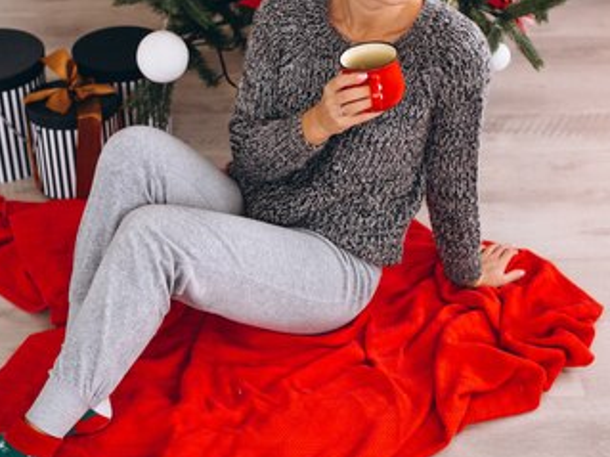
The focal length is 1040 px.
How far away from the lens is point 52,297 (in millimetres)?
1741

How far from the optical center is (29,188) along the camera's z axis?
2.06 m

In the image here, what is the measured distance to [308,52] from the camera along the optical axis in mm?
1456

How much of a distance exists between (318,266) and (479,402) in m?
0.34

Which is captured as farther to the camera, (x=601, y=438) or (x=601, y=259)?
(x=601, y=259)

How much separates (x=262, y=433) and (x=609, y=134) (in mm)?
1138

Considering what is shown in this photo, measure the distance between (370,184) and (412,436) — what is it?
377 millimetres

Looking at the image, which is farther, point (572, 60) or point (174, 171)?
point (572, 60)

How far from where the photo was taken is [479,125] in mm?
1454

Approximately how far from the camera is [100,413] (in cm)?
146

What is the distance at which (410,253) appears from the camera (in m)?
1.86

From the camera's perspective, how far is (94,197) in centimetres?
150

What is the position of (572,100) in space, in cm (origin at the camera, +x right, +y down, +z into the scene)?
(60, -29, 237)

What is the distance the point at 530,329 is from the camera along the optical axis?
1699 millimetres

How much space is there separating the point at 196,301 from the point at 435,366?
0.40m

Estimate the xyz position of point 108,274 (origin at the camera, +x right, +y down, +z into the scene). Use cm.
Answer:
(-26, 6, 136)

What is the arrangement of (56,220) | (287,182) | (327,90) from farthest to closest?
(56,220) → (287,182) → (327,90)

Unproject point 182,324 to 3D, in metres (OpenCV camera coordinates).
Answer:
(-0.20, 0.16, 1.71)

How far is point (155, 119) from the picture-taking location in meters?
2.00

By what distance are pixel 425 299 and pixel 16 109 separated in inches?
34.4

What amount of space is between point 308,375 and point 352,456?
0.51 feet

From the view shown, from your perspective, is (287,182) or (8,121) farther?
(8,121)

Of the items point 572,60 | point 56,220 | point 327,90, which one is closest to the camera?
point 327,90
